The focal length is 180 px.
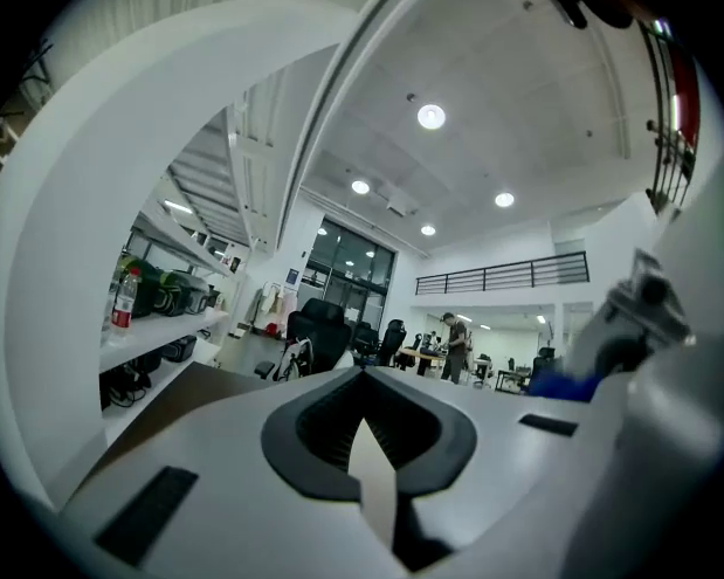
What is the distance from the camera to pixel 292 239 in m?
5.316

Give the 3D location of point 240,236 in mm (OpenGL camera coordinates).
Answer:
(-1299, 554, -1611)

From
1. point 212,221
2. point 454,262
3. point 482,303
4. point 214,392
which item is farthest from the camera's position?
point 454,262

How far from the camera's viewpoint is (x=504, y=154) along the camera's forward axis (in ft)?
10.140

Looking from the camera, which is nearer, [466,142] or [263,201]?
[263,201]

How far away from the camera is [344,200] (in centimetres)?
592.1

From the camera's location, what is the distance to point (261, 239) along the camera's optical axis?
14.737 ft

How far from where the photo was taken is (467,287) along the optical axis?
5.474 metres

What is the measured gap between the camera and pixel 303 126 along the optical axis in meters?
1.076

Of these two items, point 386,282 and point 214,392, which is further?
point 386,282

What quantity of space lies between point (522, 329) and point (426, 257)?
4905mm

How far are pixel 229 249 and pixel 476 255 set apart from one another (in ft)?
26.422

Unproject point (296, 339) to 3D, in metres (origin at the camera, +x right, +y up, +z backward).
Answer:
(-0.422, -0.328, -1.081)

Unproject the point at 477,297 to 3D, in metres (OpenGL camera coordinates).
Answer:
(3.678, -0.285, -5.029)

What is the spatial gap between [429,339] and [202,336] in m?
7.321

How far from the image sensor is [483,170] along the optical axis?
377.6 cm

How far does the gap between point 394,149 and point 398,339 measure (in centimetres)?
502.4

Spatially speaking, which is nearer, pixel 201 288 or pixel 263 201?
pixel 201 288

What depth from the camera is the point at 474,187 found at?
4.405m

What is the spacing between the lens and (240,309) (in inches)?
176.05

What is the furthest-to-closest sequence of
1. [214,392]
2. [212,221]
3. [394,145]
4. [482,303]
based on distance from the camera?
[482,303]
[394,145]
[212,221]
[214,392]

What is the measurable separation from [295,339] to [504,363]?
291.70 inches

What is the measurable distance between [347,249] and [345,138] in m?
3.730
